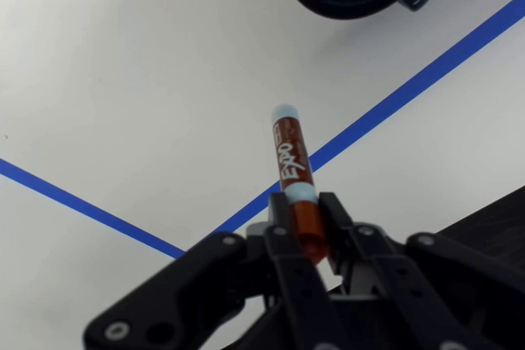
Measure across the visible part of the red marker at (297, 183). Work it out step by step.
Physical span: about 1.6 cm
Edges: (281, 188), (313, 180)
Apparent span = sqrt((313 - 281)^2 + (188 - 180)^2) = 33 px
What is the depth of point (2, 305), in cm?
63.1
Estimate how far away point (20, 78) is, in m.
0.354
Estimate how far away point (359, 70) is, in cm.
36.1
